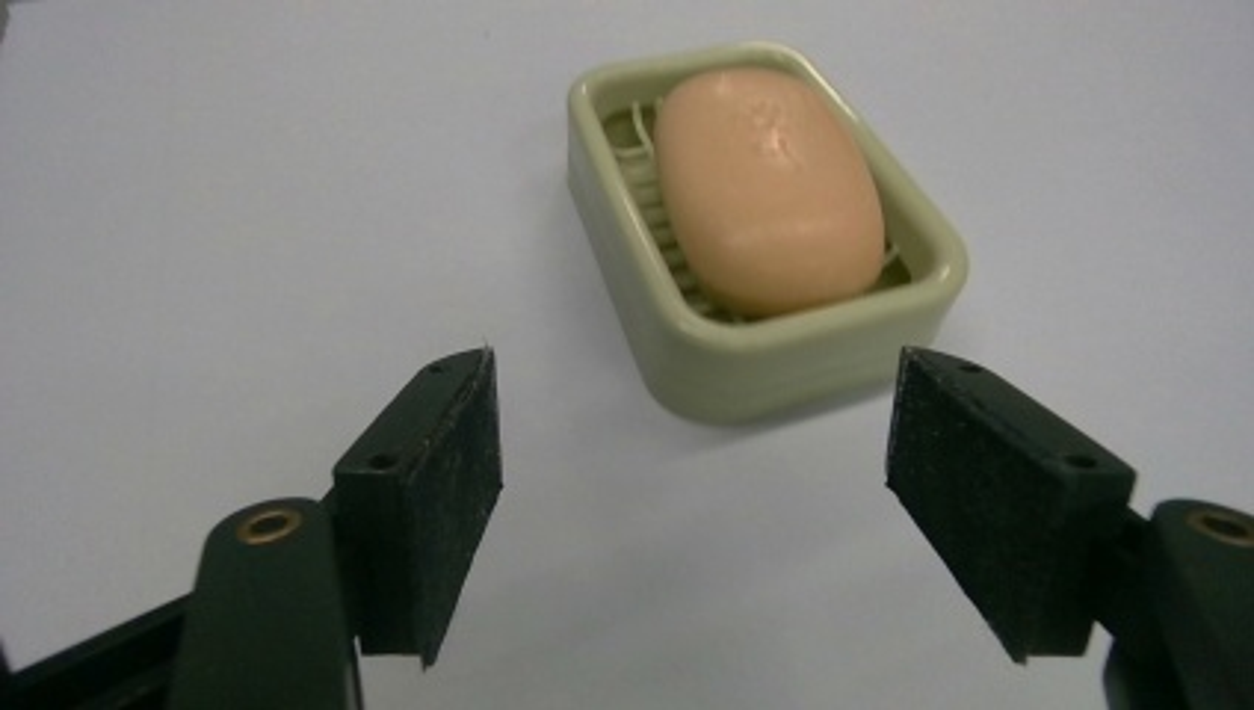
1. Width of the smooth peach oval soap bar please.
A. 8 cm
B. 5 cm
B
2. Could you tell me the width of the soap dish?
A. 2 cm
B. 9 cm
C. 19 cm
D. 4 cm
B
